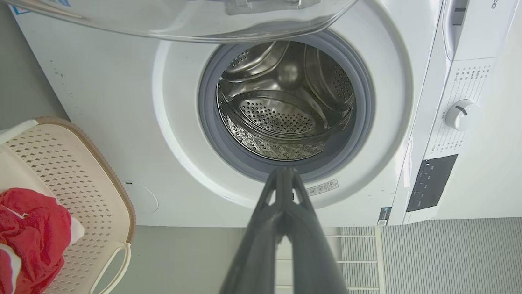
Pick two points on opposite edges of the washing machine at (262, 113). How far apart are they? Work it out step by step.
True size ≈ 81.5 cm
Endpoints: (67, 113), (481, 113)
Apparent size = 481 - 67 = 414 px
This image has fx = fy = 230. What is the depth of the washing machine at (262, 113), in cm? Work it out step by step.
Depth = focal length · true size / apparent size = 230 · 81.5 / 414 = 45.3 cm
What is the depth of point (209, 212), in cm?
59.9
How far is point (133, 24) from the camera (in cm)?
36.2
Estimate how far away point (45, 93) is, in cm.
44.0
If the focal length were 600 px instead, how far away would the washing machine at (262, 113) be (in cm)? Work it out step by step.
Depth = focal length · true size / apparent size = 600 · 81.5 / 414 = 118.1 cm
